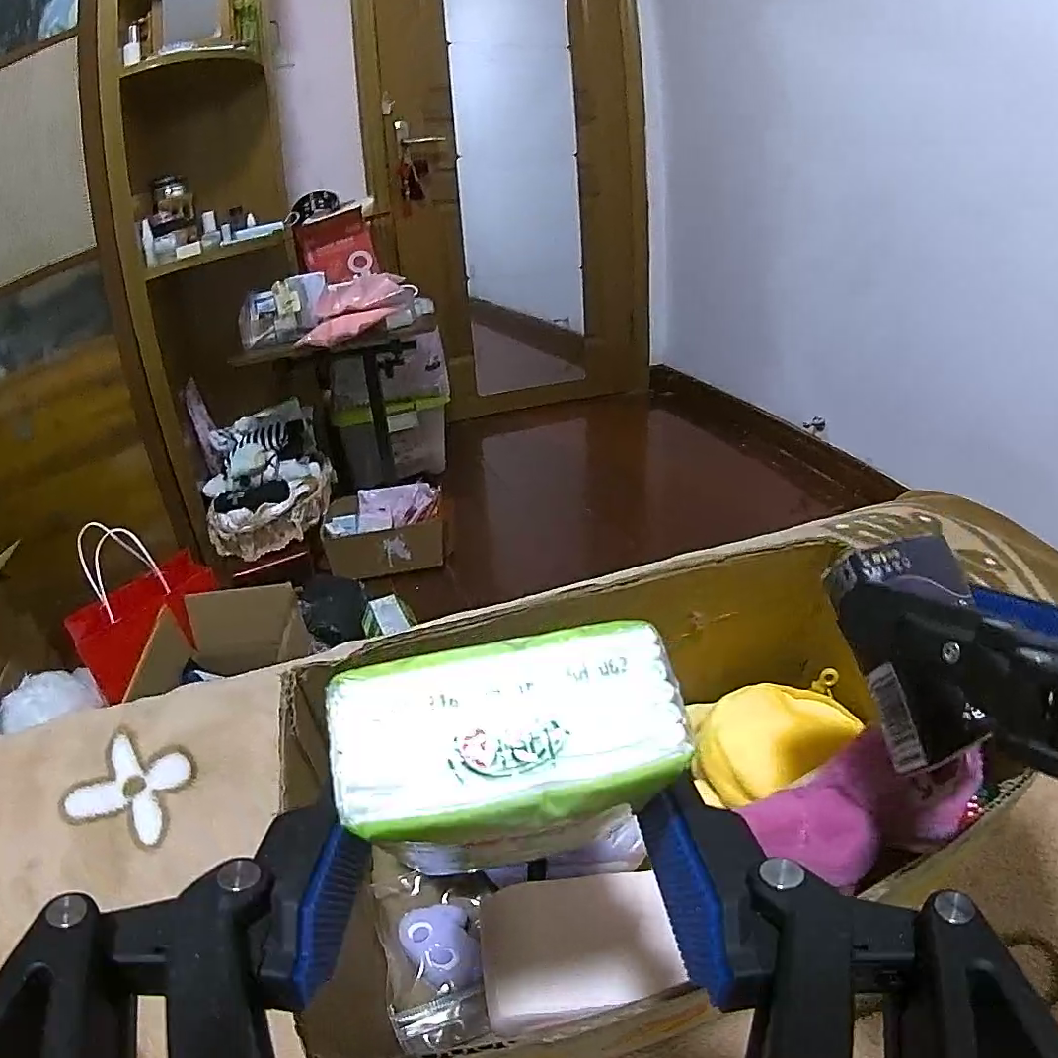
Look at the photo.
Question: If the green-and-white tissue pack were pushed directly away from the yellow plush at x=775, y=737, would it move to the right or left in the image?
Answer: left

Question: If the image were mistakenly rotated 180 degrees, which side of centre would the pink plush at x=844, y=806 land on, right or left?
Answer: left

Question: If the yellow plush at x=775, y=737 and the green-and-white tissue pack swapped places, which way would the yellow plush at x=775, y=737 have to move across the image, right or left?
Answer: left

Question: For someone looking through this camera's viewfinder, is the red bag at x=133, y=619 on their right or left?
Answer: left

Question: Under the convention that brightness falls off with distance from the lens in a depth image, which object shows up more dimly, the green-and-white tissue pack or the pink plush at x=844, y=806?
Answer: the pink plush

